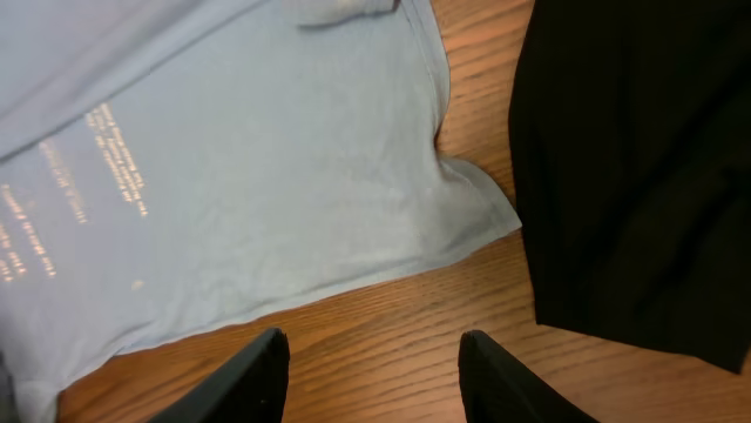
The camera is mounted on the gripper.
Q: Need the vertical delta between the gripper's pointing axis and the black garment at pixel (629, 118) in gripper coordinates. Report lengths in centimeters. Round it.
A: 3 cm up
Q: Say whether the black garment at pixel (629, 118) is left of the gripper.
A: No
Q: How much further along its pointing direction must the tool tip go to reach the level of the black garment at pixel (629, 118)? Report lengths in centimeters. Round it.
A: ~14 cm
